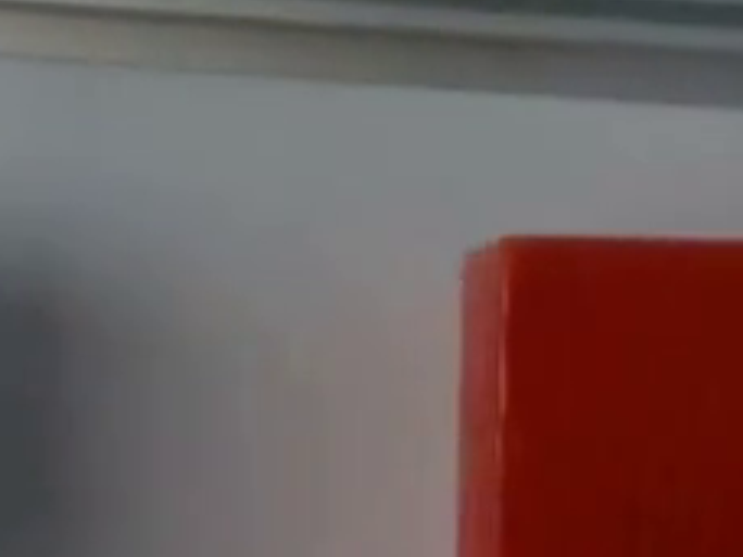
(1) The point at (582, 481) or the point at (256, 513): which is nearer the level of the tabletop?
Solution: The point at (256, 513).
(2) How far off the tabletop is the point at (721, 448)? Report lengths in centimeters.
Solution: About 5.3cm.
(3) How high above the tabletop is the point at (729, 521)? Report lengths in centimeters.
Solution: About 5.3cm.
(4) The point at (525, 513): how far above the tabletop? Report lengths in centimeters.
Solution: About 5.2cm.
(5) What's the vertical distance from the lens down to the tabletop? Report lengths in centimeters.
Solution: About 20.4cm.
